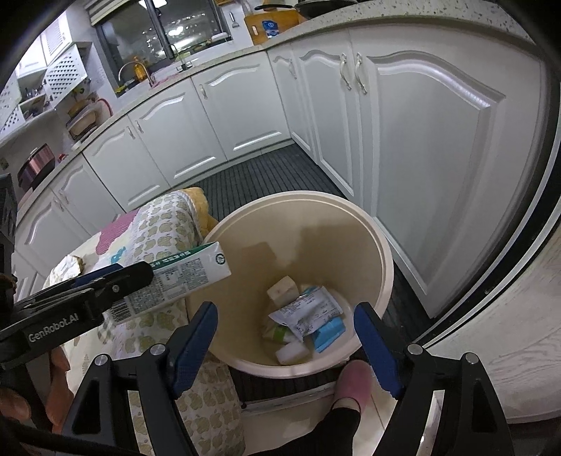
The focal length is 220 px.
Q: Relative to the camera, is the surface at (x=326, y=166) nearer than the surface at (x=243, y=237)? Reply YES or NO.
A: NO
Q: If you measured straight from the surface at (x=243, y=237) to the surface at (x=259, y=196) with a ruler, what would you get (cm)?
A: 80.3
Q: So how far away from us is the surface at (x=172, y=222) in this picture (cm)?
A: 26.6
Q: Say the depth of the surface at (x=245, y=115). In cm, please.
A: 120.9
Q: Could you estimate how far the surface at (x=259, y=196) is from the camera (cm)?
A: 112.9
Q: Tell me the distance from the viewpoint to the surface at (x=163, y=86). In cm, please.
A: 87.5
